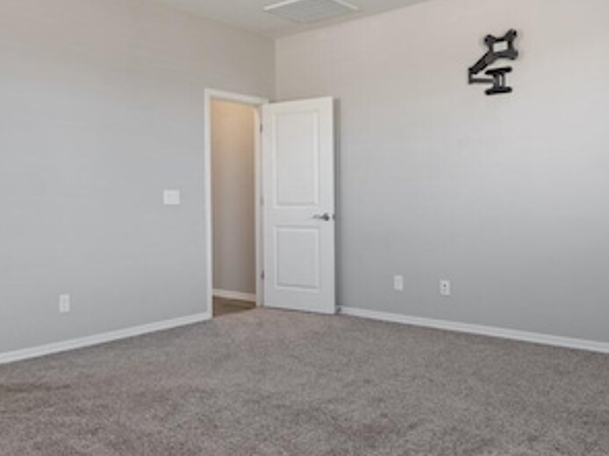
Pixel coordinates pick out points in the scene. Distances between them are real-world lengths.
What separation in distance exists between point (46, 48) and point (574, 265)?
13.4ft

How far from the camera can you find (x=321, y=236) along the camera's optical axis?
19.0ft

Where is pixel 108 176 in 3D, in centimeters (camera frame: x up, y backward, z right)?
(40, -455, -153)

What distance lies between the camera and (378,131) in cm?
562

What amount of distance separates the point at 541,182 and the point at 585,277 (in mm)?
738

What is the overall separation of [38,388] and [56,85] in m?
2.12

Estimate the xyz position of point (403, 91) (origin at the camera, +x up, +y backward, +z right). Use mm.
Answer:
(1201, -5450, 834)

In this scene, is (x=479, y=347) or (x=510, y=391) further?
(x=479, y=347)

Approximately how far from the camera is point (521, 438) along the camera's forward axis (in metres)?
2.94

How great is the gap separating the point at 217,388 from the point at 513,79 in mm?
3251

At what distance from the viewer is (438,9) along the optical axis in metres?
5.21

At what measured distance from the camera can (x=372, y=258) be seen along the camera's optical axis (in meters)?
5.68

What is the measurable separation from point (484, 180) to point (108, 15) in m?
3.24

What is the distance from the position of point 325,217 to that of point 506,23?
86.2 inches

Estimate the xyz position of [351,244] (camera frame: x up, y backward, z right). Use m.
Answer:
(-0.14, -5.80, 0.41)

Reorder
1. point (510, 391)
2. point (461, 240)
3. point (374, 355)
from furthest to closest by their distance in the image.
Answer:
1. point (461, 240)
2. point (374, 355)
3. point (510, 391)

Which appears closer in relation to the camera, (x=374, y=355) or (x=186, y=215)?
(x=374, y=355)

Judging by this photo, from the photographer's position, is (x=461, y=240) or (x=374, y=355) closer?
(x=374, y=355)

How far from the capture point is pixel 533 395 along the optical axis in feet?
11.7

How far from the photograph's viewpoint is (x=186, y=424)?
9.55ft

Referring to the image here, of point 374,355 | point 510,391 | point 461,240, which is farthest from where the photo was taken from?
point 461,240

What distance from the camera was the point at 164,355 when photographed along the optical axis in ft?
13.6

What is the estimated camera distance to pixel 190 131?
525cm
